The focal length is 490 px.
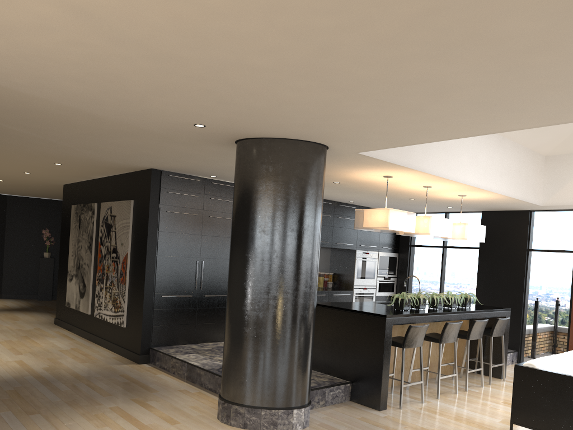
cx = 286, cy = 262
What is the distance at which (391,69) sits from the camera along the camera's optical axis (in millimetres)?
2759

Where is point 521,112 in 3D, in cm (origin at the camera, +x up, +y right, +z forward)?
(102, 160, 337)

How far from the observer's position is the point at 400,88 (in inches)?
120

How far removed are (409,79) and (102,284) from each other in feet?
20.9

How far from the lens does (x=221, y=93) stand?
11.1 ft

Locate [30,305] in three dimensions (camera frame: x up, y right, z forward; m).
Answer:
(-1.05, -6.28, 12.11)

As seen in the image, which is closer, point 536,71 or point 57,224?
point 536,71

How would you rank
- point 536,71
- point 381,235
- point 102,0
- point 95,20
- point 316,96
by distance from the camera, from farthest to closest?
point 381,235, point 316,96, point 536,71, point 95,20, point 102,0

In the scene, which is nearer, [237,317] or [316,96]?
[316,96]

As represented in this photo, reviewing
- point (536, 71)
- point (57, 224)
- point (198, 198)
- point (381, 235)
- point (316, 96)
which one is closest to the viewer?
point (536, 71)

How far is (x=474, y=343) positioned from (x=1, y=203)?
11919 mm

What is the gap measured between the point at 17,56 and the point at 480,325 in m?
6.01

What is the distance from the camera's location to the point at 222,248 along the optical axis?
7692 millimetres

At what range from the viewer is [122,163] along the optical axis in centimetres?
661

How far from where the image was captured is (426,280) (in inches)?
407

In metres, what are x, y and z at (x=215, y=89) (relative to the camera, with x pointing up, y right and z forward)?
(1.16, -0.47, 3.31)

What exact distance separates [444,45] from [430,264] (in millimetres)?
8255

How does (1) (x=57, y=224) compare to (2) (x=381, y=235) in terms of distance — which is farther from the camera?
(1) (x=57, y=224)

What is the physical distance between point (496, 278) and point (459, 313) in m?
3.10

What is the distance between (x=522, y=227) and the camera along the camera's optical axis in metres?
8.83

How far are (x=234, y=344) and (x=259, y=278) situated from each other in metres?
0.69

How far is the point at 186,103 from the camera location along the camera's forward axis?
369 centimetres

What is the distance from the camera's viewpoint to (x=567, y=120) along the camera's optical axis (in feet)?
11.4
